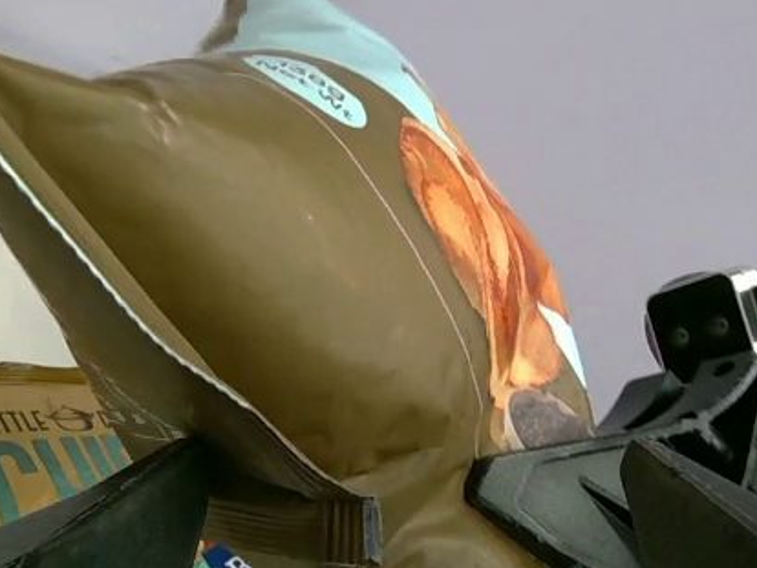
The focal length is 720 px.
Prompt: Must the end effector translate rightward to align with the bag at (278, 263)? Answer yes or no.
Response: no

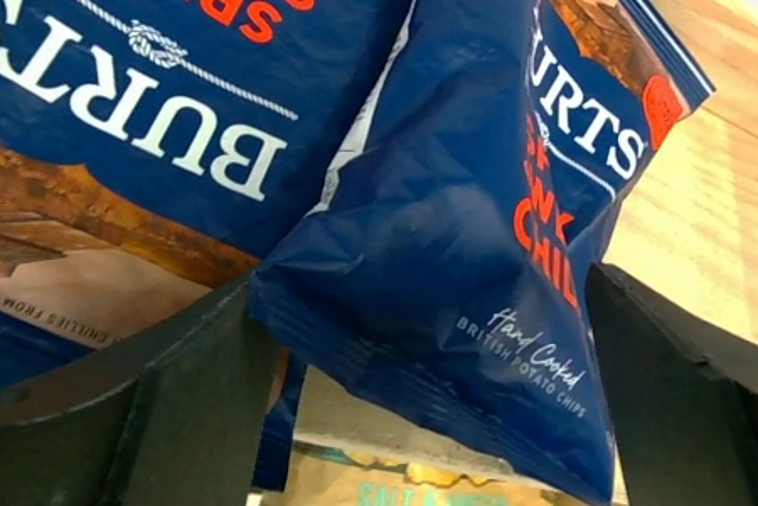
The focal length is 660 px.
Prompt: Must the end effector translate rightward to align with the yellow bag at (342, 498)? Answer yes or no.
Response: no

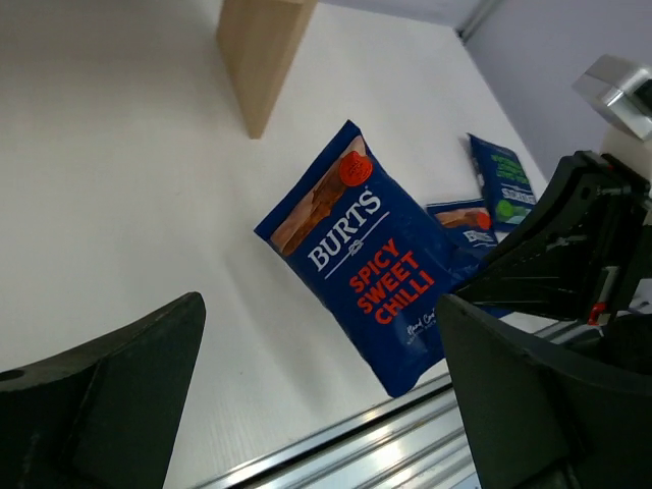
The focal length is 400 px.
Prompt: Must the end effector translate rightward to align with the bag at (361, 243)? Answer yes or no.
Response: yes

